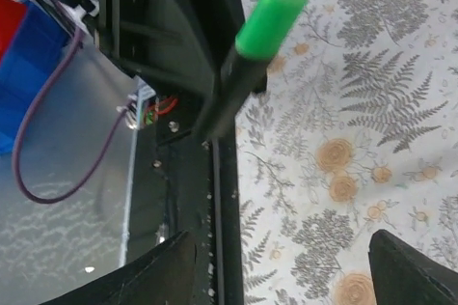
<question>Hey, is the hand aimed at the green-capped marker near x=282, y=2 to within about 2 centimetres? Answer yes or no.</question>
<answer>no</answer>
<question>how far do the fingers have to go forward to get to the green-capped marker near x=282, y=2
Report lengths in centimeters. Tell me briefly.</question>
<answer>The green-capped marker near x=282, y=2: 10.5 centimetres.</answer>
